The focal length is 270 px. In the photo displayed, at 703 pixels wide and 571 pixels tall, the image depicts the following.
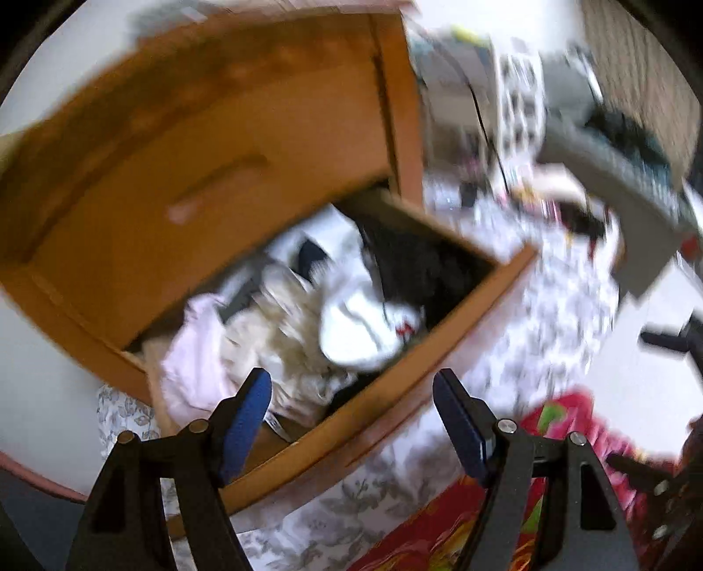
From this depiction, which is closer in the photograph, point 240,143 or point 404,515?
point 240,143

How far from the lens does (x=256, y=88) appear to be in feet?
0.473

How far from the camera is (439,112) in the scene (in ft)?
2.084

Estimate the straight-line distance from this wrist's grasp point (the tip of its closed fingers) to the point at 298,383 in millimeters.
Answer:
105

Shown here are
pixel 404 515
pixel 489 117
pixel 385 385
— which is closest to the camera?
pixel 385 385

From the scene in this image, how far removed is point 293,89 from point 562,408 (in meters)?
0.446

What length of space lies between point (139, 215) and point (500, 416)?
0.519m

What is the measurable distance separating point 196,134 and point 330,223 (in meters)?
0.175

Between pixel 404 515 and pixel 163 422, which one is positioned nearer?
pixel 163 422

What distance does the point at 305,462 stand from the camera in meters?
0.127

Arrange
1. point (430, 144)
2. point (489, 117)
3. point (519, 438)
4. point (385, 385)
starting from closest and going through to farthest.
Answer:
point (519, 438)
point (385, 385)
point (489, 117)
point (430, 144)

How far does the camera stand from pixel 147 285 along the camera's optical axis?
18.9 cm

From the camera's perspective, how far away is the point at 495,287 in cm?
19.3

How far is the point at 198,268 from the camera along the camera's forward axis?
21.7cm

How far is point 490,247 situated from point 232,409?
620 mm

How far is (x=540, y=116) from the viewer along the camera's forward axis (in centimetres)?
59.2

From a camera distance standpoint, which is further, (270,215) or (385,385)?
(270,215)

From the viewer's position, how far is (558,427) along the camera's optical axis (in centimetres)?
22.3

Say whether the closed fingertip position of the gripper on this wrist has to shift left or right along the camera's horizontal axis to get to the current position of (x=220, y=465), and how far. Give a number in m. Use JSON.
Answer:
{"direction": "left", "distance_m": 0.038}

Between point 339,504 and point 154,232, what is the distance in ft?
1.392

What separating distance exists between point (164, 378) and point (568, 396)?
1.638ft

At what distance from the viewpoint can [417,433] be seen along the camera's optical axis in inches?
14.87

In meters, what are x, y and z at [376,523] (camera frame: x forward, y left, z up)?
(0.303, -0.039, -0.333)

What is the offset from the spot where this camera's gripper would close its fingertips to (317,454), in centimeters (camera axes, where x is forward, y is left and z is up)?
(0.0, 1.8, -4.9)

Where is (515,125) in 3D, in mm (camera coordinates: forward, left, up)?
(572, -497, 531)

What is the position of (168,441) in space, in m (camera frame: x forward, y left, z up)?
(0.065, 0.060, -0.046)

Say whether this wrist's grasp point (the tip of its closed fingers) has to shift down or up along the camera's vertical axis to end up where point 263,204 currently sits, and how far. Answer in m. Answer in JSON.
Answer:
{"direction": "up", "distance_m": 0.121}
